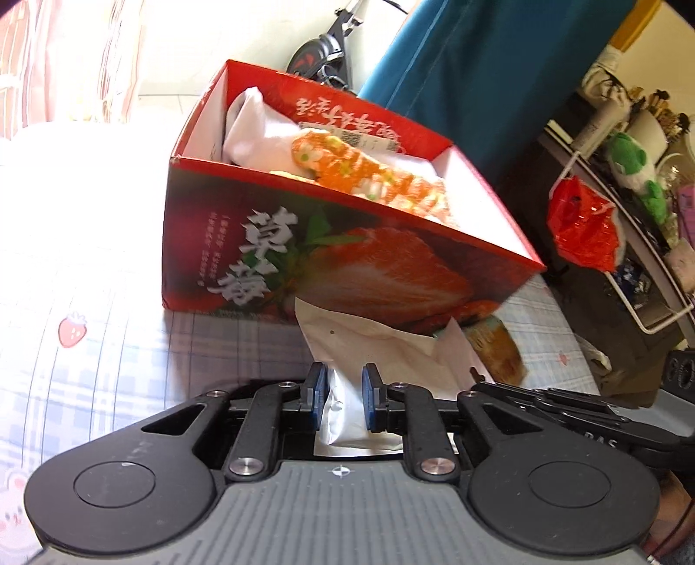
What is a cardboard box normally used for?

Storing or carrying things

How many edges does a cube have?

Twelve

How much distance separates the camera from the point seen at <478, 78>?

14.7in

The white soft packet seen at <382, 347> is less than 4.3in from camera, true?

no

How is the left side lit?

It is very bright and partly washed out.

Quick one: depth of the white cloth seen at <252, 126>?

10.0in

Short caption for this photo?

Robot gripper holding a white packet

